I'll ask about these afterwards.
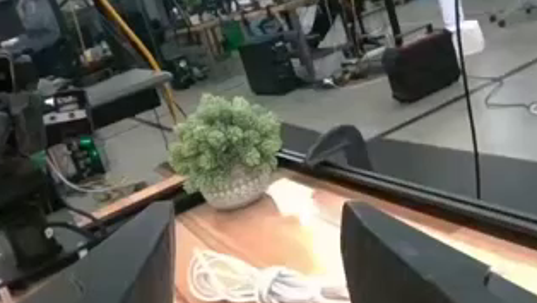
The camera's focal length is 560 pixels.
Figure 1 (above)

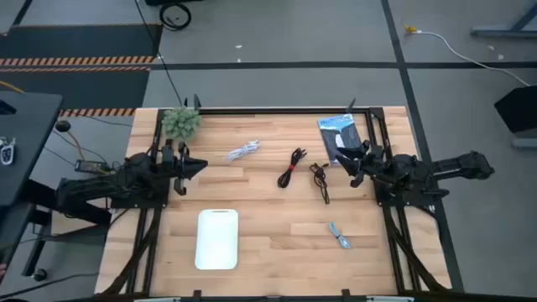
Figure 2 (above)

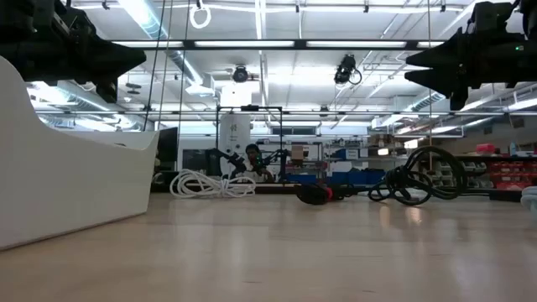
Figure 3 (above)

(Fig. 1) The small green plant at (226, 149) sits 26.8 in from the camera.
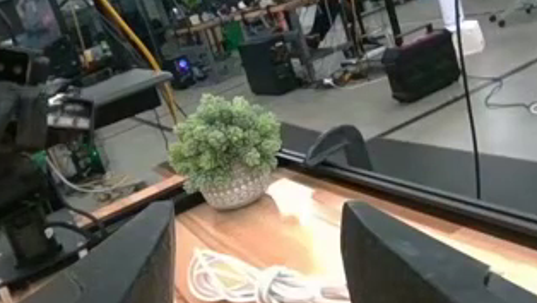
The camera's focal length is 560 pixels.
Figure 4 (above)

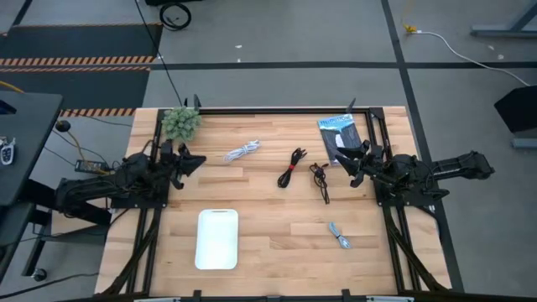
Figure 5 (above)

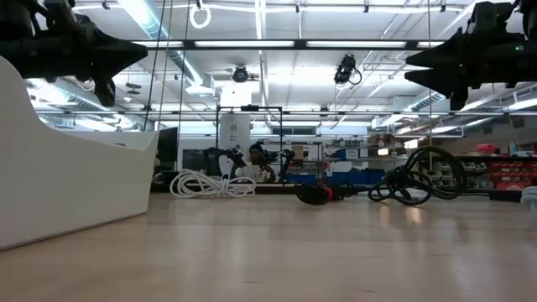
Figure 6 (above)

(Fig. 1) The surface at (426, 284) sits 3.0 in from the camera.
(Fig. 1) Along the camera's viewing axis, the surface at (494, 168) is 103.4 in out.
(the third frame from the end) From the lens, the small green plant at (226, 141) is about 26.7 in away.
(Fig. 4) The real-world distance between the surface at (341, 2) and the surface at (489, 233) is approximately 170.0 in.
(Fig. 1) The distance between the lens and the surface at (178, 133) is 28.0 in.
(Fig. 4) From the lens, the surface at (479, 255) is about 20.1 in away.
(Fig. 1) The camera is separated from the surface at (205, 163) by 27.0 in.
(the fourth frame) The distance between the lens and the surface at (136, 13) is 202.7 in.
